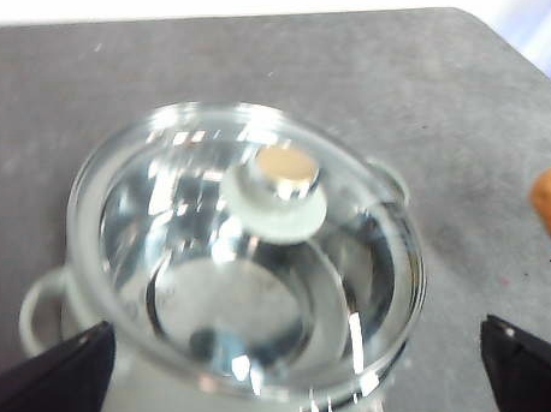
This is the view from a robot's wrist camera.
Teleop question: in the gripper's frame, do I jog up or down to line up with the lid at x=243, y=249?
It's down in the gripper's frame.

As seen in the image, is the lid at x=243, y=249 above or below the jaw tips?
In the image, the lid at x=243, y=249 is above the jaw tips.

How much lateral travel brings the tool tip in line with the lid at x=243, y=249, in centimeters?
Best guess: 5.0 centimeters left.

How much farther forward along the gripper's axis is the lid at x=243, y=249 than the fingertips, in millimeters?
That'd be 345 millimeters.

